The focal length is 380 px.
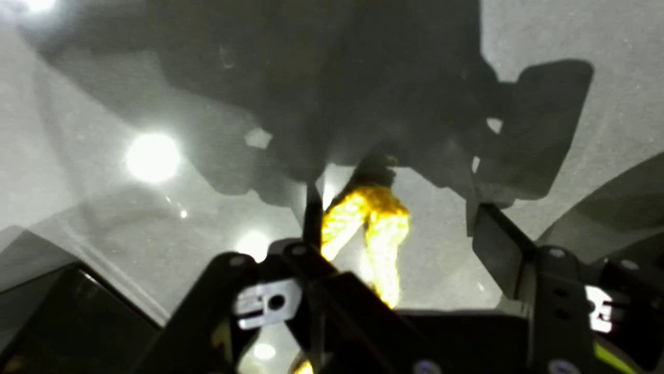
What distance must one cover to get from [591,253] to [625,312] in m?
0.07

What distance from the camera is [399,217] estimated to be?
14.2cm

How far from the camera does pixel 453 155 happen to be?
0.477 ft

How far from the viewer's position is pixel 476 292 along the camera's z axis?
0.623ft

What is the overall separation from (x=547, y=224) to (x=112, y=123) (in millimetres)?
179

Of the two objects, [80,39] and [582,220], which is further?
[582,220]

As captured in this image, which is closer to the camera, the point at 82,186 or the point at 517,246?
the point at 517,246

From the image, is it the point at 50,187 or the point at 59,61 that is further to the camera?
the point at 50,187

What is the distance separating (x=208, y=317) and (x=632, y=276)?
117 mm

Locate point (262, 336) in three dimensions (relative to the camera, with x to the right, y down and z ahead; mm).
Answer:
(-40, 84, 215)

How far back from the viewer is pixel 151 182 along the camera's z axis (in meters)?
0.15

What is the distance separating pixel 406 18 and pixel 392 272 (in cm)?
10.0

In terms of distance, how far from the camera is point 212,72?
0.13 metres

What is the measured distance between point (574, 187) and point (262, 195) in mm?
127

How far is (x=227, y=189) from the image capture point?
156 millimetres

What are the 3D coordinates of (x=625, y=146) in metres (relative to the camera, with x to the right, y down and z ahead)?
(0.109, -0.016, 0.143)

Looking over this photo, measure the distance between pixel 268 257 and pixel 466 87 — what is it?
0.09m

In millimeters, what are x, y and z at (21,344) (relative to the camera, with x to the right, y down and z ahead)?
(-121, 61, 148)

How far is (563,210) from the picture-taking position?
0.16 meters

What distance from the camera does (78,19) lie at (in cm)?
11.9

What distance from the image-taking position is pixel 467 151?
14.5cm
